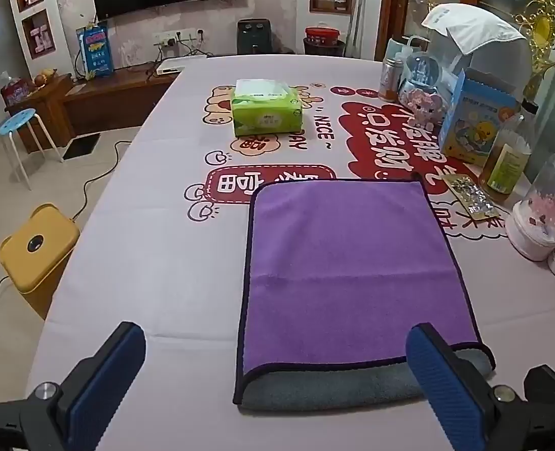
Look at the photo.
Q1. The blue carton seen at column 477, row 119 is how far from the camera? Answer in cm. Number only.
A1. 49.0

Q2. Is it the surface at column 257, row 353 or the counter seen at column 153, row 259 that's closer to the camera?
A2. surface at column 257, row 353

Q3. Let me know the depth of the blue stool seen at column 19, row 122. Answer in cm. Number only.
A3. 143.4

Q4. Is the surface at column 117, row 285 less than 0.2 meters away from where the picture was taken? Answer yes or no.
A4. no

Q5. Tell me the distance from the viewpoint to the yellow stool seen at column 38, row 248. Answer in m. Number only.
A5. 0.780

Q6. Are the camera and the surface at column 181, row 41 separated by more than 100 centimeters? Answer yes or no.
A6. yes

